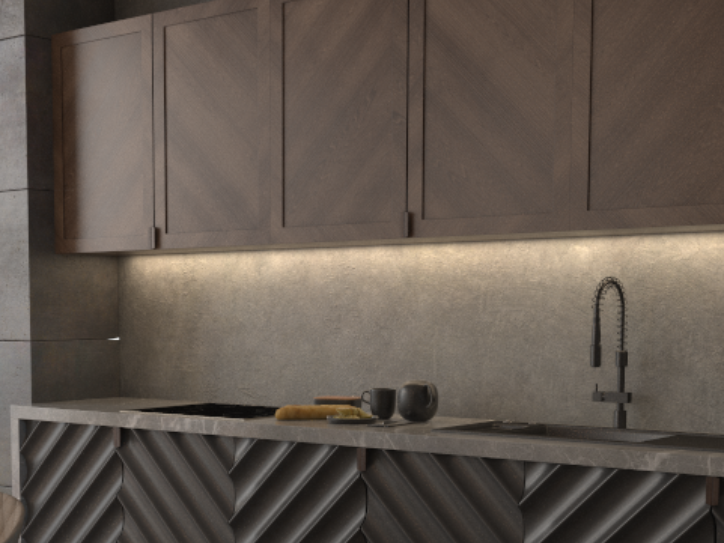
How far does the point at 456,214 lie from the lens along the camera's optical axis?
167 inches

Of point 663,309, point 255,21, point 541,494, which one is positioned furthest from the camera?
point 255,21

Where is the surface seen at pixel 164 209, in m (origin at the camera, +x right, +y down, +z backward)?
(-0.73, -0.23, -4.96)

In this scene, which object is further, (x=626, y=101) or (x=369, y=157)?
(x=369, y=157)

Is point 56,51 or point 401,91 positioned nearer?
point 401,91

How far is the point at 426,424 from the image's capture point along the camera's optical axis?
4.33m

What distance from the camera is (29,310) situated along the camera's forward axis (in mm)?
5208

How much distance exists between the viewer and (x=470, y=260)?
15.1 ft

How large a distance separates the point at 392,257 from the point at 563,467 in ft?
4.26

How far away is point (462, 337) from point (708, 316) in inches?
33.4

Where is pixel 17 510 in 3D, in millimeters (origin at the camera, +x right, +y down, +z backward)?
(-915, 632, -3431)

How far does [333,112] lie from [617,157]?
3.38 ft

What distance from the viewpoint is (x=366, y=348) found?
191 inches

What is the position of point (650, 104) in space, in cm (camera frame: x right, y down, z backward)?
(79, -45, -387)

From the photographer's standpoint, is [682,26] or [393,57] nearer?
[682,26]

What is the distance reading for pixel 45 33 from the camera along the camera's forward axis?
532 cm

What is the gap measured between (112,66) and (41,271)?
0.85 metres

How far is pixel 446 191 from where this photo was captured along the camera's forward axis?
14.0 feet

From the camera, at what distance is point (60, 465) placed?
4.98 metres

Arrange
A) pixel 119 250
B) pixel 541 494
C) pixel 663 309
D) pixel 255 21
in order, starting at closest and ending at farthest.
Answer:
pixel 541 494, pixel 663 309, pixel 255 21, pixel 119 250

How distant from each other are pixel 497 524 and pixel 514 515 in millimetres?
56

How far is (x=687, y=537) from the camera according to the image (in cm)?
352

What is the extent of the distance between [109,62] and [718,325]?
97.6 inches
